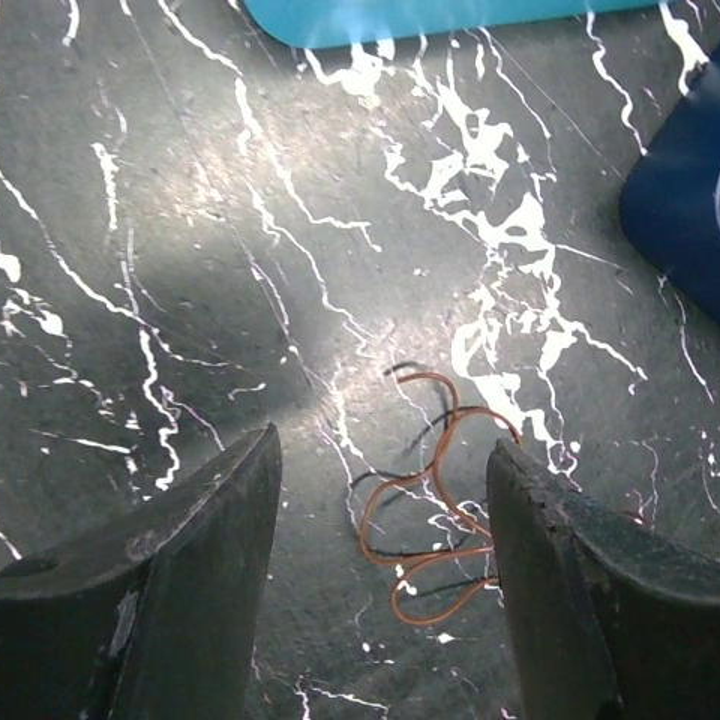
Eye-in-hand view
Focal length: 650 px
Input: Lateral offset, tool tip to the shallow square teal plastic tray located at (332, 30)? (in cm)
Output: For the shallow square teal plastic tray located at (332, 30): 1.7 cm left.
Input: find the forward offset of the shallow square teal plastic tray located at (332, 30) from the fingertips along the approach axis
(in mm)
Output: The shallow square teal plastic tray located at (332, 30): 145 mm.
